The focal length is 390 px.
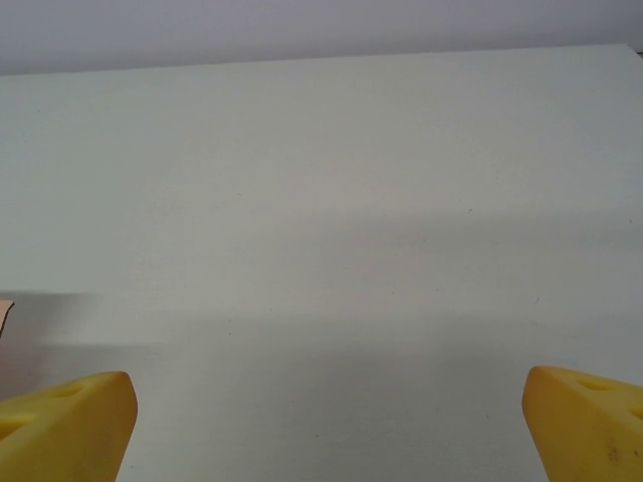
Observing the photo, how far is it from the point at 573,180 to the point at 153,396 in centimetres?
27.1

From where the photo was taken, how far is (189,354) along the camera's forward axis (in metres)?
0.184

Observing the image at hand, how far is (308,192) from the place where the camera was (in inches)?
10.17

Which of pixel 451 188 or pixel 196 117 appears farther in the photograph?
pixel 196 117

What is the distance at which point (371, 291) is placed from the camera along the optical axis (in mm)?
202

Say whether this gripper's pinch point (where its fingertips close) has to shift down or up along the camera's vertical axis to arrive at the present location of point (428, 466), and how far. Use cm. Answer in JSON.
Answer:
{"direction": "down", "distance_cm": 5.0}

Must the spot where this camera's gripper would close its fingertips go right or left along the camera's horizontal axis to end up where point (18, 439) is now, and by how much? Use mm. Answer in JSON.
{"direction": "left", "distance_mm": 51}

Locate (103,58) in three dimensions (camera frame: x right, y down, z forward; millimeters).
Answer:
(-239, -198, 422)

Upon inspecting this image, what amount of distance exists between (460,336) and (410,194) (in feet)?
0.334

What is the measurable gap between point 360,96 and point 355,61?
0.230ft

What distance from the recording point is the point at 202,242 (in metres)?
0.234

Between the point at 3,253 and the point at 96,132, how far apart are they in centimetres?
13.4

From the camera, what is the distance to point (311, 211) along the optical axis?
0.245 meters

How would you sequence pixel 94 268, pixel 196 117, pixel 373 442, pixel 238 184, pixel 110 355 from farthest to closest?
pixel 196 117 → pixel 238 184 → pixel 94 268 → pixel 110 355 → pixel 373 442

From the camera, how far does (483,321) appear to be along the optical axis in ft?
0.611

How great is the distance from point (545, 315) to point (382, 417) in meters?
0.093

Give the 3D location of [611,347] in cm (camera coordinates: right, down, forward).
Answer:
(12.9, 4.8, 17.3)

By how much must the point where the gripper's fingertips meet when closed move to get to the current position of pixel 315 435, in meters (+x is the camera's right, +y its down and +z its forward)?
(-0.004, 0.043, 0.063)

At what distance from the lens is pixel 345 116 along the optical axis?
1.044 feet

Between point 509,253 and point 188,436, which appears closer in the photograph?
point 188,436

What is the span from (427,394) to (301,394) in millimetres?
53

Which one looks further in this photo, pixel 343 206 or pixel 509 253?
pixel 343 206

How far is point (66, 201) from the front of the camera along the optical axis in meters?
0.268

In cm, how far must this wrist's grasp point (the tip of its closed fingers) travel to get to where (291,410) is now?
8.0

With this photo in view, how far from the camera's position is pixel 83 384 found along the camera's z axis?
8.4 cm

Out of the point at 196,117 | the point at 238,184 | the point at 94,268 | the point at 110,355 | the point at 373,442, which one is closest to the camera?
the point at 373,442

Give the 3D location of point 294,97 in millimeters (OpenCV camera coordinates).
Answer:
(-25, -126, 346)
